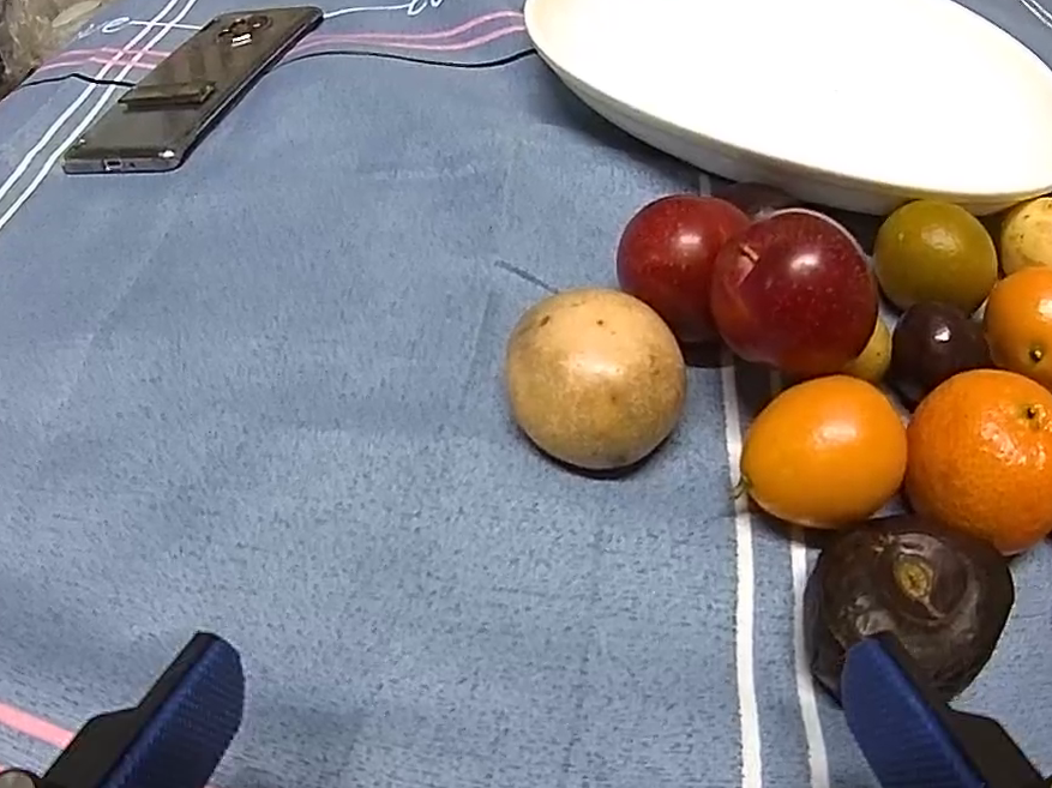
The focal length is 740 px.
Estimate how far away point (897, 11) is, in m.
0.326
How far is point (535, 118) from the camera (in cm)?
27.0
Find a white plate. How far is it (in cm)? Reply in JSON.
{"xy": [823, 79], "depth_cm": 29.5}
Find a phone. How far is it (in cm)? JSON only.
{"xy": [163, 116], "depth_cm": 28.7}
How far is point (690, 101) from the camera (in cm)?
27.7
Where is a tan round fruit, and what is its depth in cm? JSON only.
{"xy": [596, 372], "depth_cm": 16.1}
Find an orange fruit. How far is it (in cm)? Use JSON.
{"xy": [990, 441], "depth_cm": 14.0}
